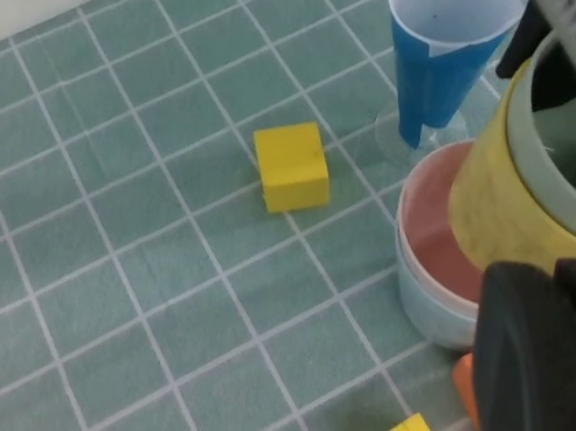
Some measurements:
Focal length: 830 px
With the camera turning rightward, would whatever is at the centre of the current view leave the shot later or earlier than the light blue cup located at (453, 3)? Earlier.
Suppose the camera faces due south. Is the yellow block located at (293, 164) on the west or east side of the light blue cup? East.
